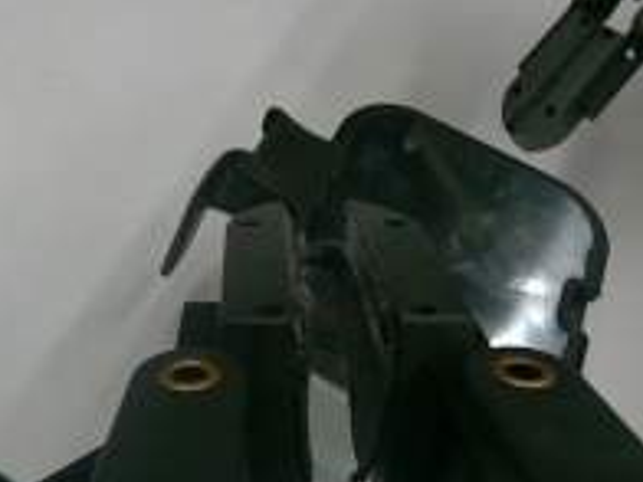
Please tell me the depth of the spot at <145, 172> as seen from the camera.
10.5 inches.
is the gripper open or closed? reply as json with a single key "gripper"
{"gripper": "partly open"}
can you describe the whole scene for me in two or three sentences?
the view looks down past two black gripper fingers with brass-coloured rings on either side of them. beyond them is a dark plastic object with rounded corners, a glossy face and a curved piece sticking out to the left. the surface behind is plain and pale, and another dark mechanical part pokes in at the top right.
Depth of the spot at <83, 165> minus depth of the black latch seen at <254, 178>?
3.3 inches.
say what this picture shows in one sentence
a black two-fingered gripper is over a dark, shiny plastic object with a clip-like piece on one side, on a pale surface.
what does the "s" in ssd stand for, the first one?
solid
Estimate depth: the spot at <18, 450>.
7.9 inches.
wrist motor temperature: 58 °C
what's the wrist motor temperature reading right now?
58 °c
